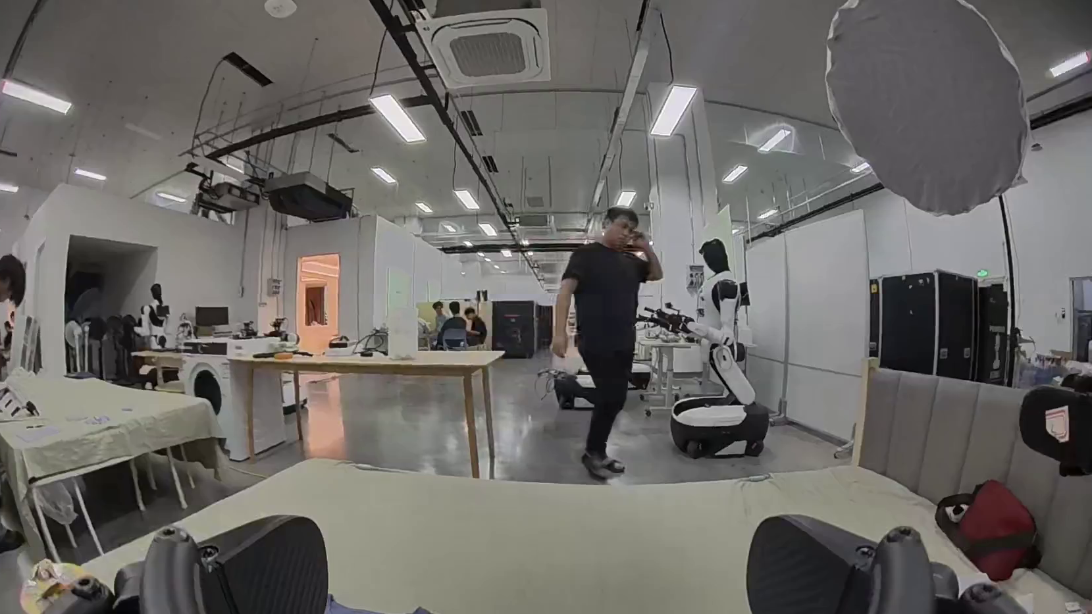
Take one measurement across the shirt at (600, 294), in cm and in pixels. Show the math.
Real size ≈ 65.0 cm
Opposite edges: (590, 352), (610, 247)
Size in pixels = √((610 - 590)² + (352 - 247)²) = 107 px
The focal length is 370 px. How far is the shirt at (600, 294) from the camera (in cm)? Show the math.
Distance = focal length × real size / size in pixels = 370 × 65.0 / 107 = 224.8 cm
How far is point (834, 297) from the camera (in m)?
2.35
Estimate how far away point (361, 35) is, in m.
3.81
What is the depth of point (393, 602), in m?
0.53
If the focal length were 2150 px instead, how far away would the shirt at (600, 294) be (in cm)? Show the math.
Distance = focal length × real size / size in pixels = 2150 × 65.0 / 107 = 1306.1 cm
